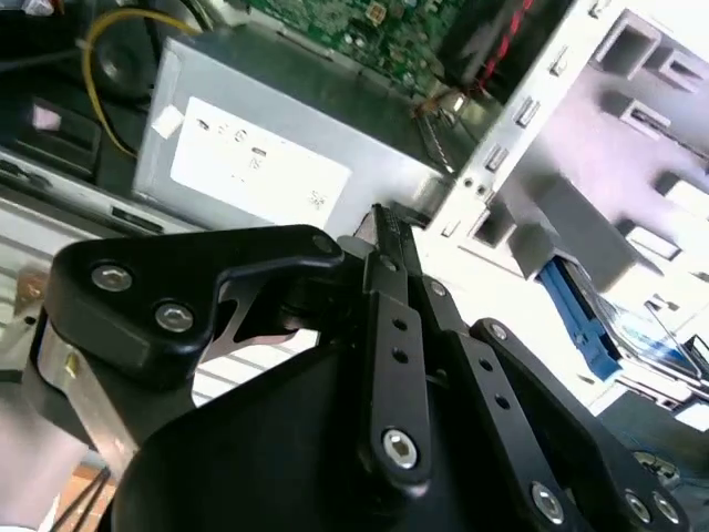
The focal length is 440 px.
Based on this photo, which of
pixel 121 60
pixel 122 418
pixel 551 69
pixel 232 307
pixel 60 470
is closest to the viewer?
pixel 122 418

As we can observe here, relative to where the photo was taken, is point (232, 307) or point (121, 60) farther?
point (121, 60)

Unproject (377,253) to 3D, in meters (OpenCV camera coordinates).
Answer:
(0.007, -0.003, 0.126)

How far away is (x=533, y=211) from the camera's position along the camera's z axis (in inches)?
14.93

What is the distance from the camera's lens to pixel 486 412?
0.08m

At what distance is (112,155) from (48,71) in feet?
0.37

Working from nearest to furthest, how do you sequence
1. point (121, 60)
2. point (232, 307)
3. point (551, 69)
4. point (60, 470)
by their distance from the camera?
point (232, 307), point (551, 69), point (121, 60), point (60, 470)

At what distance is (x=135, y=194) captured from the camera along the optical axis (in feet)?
0.71

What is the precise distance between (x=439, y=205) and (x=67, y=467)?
427mm

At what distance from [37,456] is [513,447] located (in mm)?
450

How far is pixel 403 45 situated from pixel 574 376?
39.8 cm

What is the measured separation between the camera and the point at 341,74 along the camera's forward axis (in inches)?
11.86

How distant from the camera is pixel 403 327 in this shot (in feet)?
0.31

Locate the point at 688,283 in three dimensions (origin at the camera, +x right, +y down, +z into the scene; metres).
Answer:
(0.324, 0.019, 0.419)

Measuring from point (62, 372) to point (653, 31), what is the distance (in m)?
0.35

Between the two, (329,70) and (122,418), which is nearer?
(122,418)

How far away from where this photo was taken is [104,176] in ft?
0.74

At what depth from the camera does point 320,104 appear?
0.668ft

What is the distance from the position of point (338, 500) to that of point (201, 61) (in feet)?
0.60

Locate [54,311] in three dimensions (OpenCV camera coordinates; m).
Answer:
(-0.050, 0.008, 0.073)

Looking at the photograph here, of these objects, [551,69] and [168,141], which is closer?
[551,69]

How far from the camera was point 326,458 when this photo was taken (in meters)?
0.07

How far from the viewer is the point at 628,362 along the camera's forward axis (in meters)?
0.27
